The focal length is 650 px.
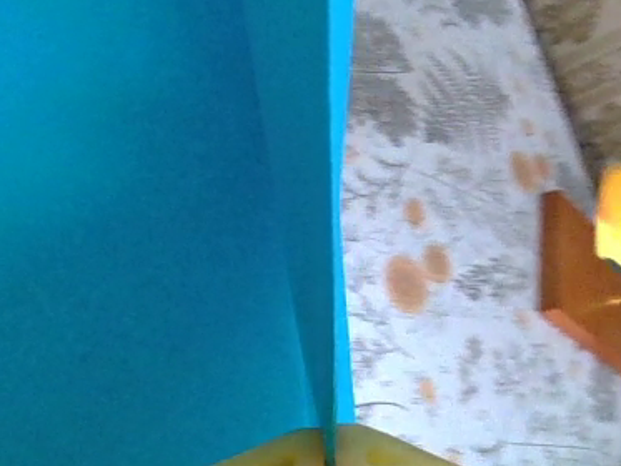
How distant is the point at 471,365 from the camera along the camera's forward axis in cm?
44.5

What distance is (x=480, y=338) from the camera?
461 millimetres

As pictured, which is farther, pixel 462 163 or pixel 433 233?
pixel 462 163

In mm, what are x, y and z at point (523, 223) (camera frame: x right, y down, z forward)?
(181, -8, 550)

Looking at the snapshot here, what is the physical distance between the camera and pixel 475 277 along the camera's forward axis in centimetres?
47.7

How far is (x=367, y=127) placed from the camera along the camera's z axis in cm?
43.6

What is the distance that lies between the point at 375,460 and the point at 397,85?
42.4 centimetres

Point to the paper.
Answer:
(30,120)

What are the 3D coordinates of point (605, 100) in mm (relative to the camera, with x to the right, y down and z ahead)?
(325, -146, 706)

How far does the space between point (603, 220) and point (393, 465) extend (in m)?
0.144

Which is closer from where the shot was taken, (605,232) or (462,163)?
(605,232)

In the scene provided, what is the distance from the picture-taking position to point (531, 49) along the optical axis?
666 millimetres

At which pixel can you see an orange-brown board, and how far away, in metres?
[605, 303], 0.576 metres

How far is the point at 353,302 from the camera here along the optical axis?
1.258ft

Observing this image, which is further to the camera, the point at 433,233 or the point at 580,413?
the point at 580,413

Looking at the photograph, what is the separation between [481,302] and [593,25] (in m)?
0.401

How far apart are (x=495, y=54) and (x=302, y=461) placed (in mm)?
587

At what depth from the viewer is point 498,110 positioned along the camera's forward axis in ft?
1.887

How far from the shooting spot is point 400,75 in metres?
0.485
